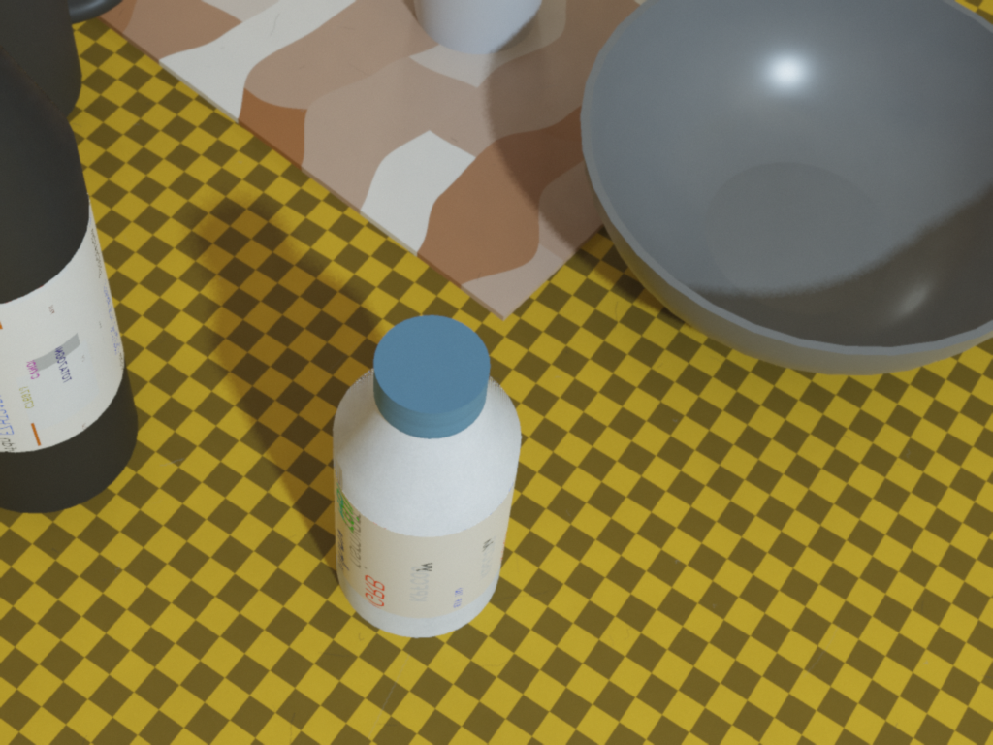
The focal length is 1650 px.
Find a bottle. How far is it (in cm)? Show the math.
Position in the image: (424, 479)
Opposite edges: (334, 476), (515, 476)
Size in pixels = 515 - 334 = 181 px
True size ~ 5.0 cm
Distance = focal length * true size / size in pixels = 1650 * 5.0 / 181 = 45.6 cm
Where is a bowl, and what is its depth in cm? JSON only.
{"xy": [803, 175], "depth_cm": 61.0}
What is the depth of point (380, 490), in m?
0.440
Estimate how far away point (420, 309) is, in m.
0.575
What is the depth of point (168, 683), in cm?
49.6
